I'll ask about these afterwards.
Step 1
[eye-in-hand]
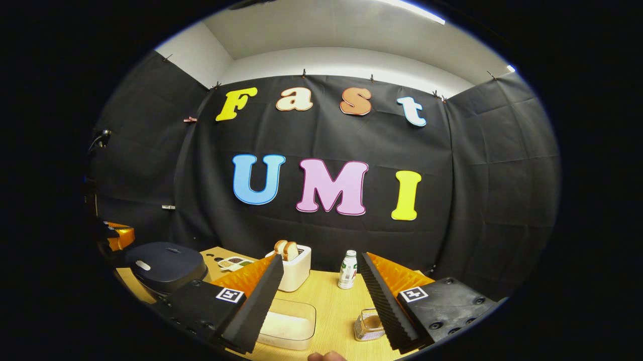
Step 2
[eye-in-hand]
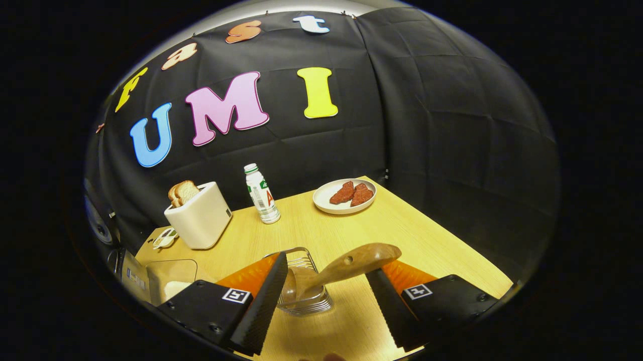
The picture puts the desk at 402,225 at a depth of 32.7cm.
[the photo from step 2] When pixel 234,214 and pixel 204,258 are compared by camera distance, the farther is pixel 234,214.
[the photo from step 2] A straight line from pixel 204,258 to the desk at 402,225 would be 53.2cm long.
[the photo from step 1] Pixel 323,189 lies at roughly 83.3cm from the camera.
